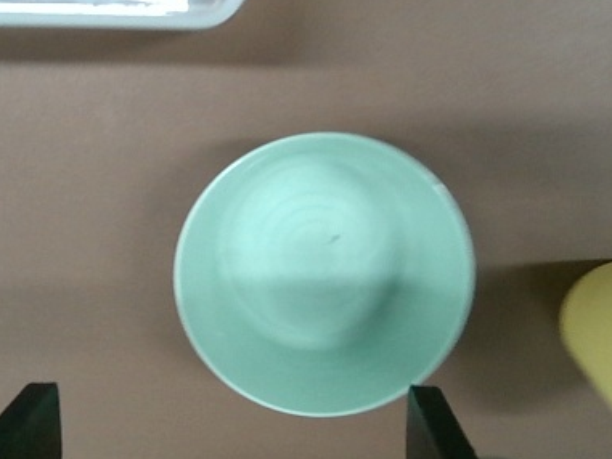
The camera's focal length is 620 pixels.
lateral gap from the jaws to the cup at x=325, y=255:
3.5 centimeters to the right
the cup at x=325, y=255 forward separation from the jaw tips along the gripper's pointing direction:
13.4 centimeters
